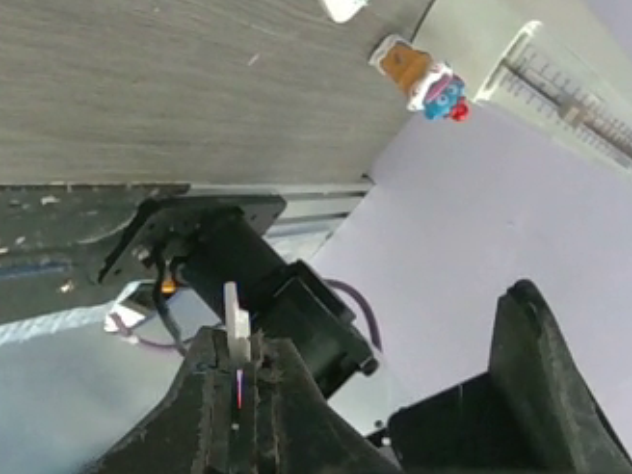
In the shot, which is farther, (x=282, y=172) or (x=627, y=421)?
(x=627, y=421)

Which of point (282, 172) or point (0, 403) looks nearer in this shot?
point (0, 403)

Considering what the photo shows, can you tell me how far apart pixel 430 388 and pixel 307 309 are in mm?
369

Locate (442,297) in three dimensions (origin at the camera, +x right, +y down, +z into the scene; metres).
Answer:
(0.127, 0.062, 0.863)

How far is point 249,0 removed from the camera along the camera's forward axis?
0.43m

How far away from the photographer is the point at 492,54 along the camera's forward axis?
2.017 feet

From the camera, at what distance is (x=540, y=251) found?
82.0cm

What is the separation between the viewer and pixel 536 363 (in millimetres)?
203

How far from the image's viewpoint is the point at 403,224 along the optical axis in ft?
2.87

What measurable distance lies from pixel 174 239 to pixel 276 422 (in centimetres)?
47.4

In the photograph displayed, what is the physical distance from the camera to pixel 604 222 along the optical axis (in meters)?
0.80

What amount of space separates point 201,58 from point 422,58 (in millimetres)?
214

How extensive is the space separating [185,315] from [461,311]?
12.10 inches

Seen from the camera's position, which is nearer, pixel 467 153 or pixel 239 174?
pixel 239 174

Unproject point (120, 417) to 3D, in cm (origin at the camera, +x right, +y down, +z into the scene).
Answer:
(-19.9, 18.3, 83.2)

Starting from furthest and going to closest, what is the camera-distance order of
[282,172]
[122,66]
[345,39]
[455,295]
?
[455,295] → [282,172] → [345,39] → [122,66]

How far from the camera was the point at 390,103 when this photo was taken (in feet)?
2.40

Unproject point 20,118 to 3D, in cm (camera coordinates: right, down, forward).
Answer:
(-13.1, -5.2, 35.8)

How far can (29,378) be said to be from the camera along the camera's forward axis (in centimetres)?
58.1

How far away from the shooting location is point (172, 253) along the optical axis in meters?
0.57

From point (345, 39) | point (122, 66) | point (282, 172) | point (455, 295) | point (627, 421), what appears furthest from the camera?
point (455, 295)

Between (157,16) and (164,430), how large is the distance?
31.5 centimetres

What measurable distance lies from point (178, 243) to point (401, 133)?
0.37m
